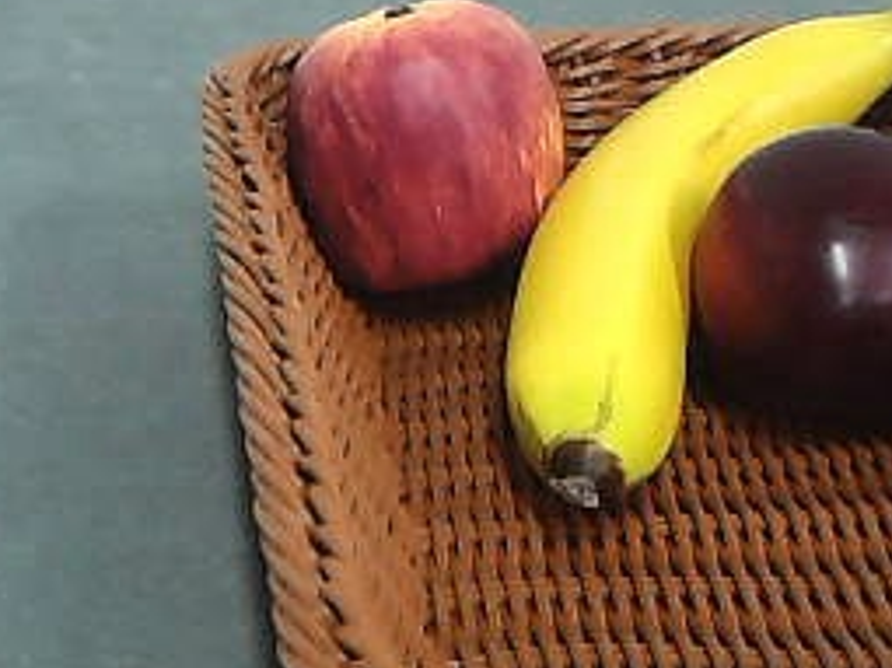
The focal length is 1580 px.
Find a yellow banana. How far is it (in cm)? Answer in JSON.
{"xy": [603, 309], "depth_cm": 34.4}
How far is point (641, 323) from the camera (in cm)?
34.3
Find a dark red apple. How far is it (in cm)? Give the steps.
Position in the image: (421, 106)
Edge pixels: (381, 9), (470, 274)
Size in pixels = √((470 - 381)² + (274 - 9)²) = 280 px
Actual size ≈ 7.0 cm
Distance from the camera = focal length · actual size / size in pixels = 1580 · 7.0 / 280 = 39.5 cm
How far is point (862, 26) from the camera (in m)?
0.422
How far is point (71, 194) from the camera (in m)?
0.506
